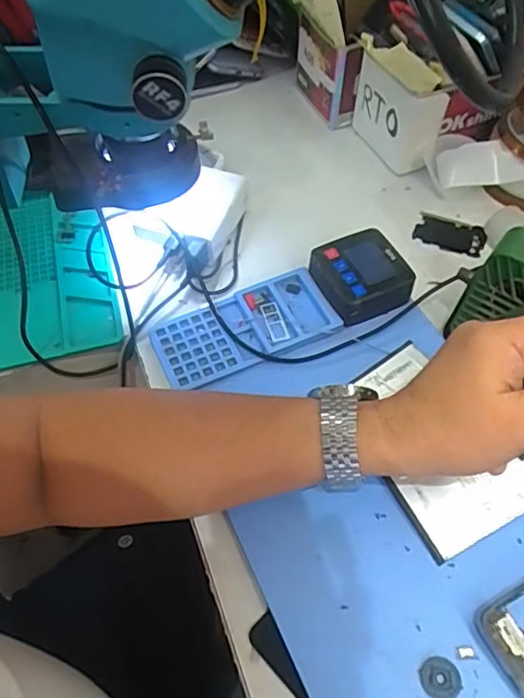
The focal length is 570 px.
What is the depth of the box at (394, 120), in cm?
57.8
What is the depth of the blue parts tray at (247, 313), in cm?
47.1
